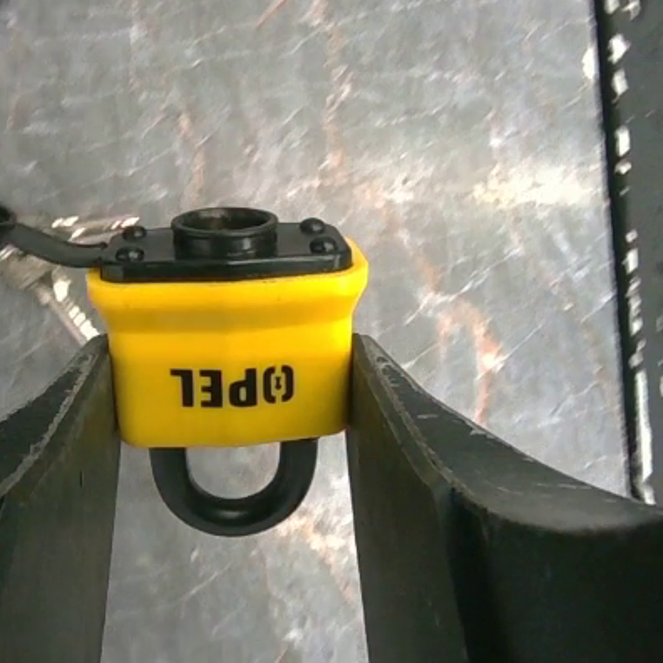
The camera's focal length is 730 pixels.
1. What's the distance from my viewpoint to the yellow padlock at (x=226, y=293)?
approx. 4.8 inches
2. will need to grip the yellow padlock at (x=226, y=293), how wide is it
approx. 1.6 inches
